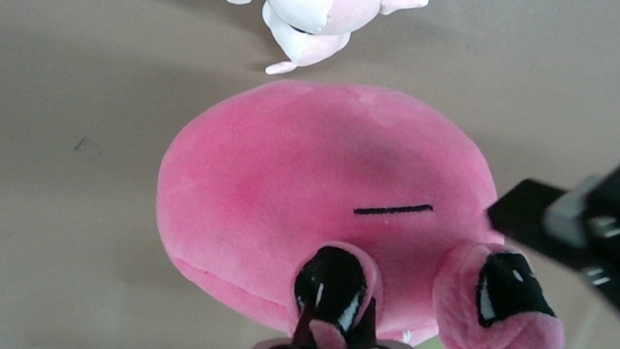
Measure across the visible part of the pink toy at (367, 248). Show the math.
Real span ≈ 12.3 cm
Edges: (238, 309), (494, 190)
Span in the image = √((494 − 238)² + (309 − 190)²) = 282 px
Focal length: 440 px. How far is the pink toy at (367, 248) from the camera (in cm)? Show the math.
Depth = focal length × real span / span in the image = 440 × 12.3 / 282 = 19.2 cm
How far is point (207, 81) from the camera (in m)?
0.49
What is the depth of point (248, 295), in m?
0.18
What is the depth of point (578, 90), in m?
0.60
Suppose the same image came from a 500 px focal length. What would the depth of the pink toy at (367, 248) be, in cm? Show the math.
Depth = focal length × real span / span in the image = 500 × 12.3 / 282 = 21.8 cm
